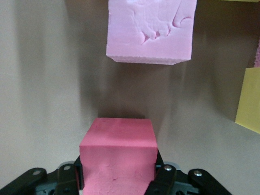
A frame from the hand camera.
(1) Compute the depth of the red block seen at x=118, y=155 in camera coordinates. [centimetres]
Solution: 11.6 centimetres
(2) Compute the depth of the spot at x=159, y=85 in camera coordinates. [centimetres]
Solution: 17.0 centimetres
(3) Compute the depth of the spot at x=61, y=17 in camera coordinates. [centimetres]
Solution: 16.2 centimetres
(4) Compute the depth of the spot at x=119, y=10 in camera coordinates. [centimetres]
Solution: 10.4 centimetres
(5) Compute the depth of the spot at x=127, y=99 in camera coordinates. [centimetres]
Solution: 17.3 centimetres
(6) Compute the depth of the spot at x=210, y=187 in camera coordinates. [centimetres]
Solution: 9.2 centimetres
